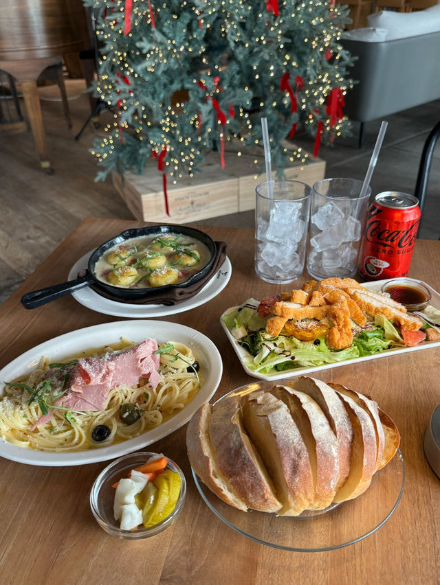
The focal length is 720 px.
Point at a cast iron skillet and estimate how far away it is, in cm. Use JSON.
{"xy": [117, 290], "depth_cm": 78.3}
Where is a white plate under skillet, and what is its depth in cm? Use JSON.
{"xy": [147, 310], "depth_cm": 79.2}
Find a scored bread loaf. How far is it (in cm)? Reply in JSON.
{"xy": [289, 447], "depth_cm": 56.2}
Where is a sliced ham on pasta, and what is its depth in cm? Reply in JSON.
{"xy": [107, 377], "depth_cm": 66.6}
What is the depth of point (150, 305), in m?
0.80
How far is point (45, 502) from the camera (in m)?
0.61
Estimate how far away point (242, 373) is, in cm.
71.9
